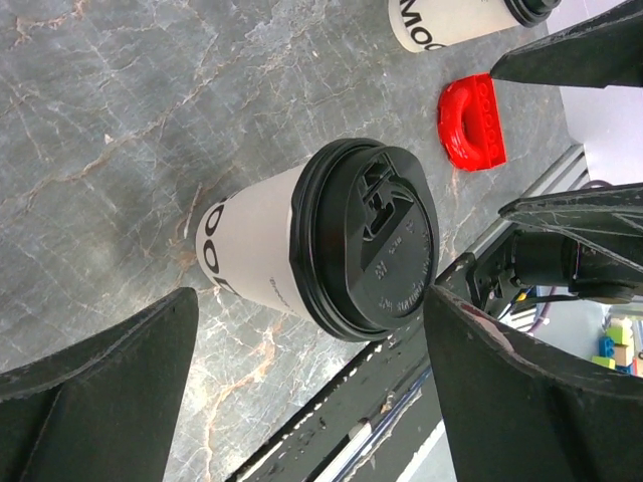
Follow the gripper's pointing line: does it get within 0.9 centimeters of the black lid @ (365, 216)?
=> No
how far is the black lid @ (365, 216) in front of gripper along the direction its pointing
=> Close to 3.6 centimeters.
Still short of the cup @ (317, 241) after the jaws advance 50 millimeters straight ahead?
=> No
